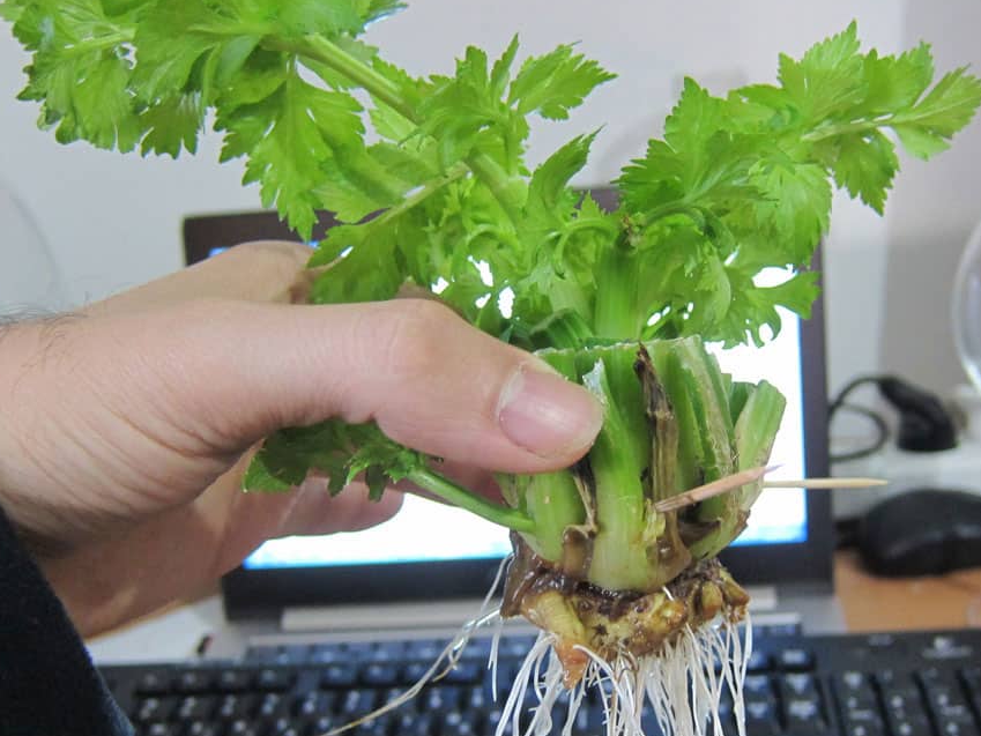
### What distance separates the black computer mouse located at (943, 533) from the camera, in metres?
0.966 m

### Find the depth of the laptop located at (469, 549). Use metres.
0.948 m

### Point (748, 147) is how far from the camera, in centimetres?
58.4 cm

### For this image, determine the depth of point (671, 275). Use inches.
24.2 in

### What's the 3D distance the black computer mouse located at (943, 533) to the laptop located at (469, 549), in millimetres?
257 mm

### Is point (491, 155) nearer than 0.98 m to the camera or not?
Yes

